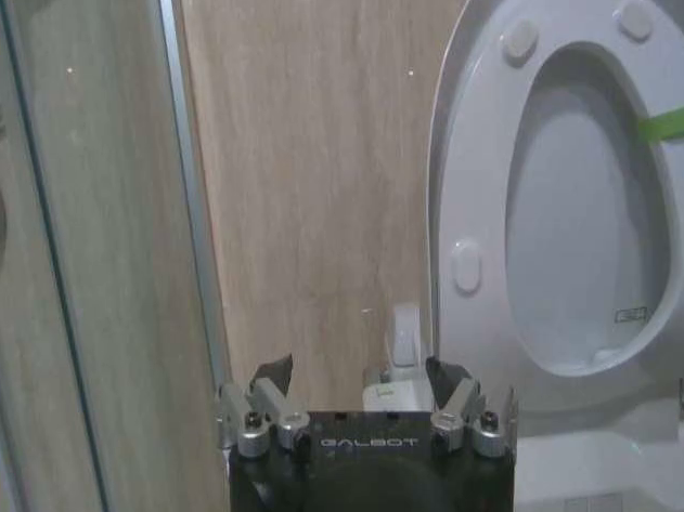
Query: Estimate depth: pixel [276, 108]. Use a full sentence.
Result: The depth of pixel [276, 108] is 29.8 in.
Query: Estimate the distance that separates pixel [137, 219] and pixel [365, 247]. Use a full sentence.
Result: The vector from pixel [137, 219] to pixel [365, 247] has a length of 19.5 in.
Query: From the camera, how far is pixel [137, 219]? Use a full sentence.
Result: The depth of pixel [137, 219] is 29.7 in.
